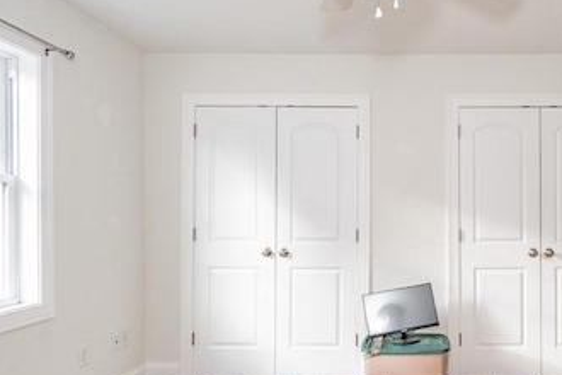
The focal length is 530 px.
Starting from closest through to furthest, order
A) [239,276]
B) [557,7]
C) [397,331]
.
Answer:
[557,7] → [397,331] → [239,276]

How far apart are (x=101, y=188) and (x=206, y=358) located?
4.58 ft

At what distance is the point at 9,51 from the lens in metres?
2.95

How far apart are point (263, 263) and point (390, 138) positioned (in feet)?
4.23

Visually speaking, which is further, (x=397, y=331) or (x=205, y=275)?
(x=205, y=275)

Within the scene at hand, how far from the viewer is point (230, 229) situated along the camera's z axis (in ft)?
12.9

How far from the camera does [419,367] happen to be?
3.09 m

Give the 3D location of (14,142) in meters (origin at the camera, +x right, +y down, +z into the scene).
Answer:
(-1.32, -0.22, 3.01)

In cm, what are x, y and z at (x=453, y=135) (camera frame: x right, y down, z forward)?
(125, -38, 366)

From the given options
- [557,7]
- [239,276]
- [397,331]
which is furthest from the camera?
[239,276]

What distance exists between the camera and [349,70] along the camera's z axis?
12.6ft

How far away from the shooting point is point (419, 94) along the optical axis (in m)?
3.75

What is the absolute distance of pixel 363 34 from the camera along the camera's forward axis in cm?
341

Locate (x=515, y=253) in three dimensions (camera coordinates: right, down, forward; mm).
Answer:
(1670, 466, 3503)

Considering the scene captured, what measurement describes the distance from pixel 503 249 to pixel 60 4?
311 cm

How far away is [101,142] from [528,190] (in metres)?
2.86

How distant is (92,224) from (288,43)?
5.56 ft

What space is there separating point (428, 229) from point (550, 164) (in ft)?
3.27

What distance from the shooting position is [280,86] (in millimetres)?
3932

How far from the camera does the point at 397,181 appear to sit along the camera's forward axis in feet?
12.3

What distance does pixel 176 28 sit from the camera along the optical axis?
11.6 feet

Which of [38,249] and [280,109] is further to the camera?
[280,109]

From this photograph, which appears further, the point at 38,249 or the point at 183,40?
the point at 183,40
